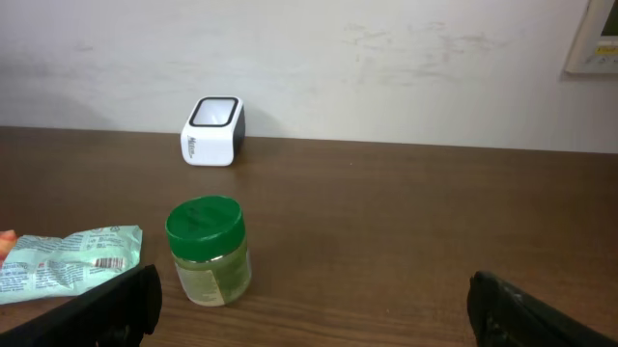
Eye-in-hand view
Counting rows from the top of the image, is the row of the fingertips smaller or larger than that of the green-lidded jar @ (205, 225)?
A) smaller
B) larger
B
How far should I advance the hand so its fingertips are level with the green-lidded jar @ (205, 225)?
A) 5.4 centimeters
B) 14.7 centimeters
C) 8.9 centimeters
B
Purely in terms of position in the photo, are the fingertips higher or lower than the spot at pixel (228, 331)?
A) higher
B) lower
A
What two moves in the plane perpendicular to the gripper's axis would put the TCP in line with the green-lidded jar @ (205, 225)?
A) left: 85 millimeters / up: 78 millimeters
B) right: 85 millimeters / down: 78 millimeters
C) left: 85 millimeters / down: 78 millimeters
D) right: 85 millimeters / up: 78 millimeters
C
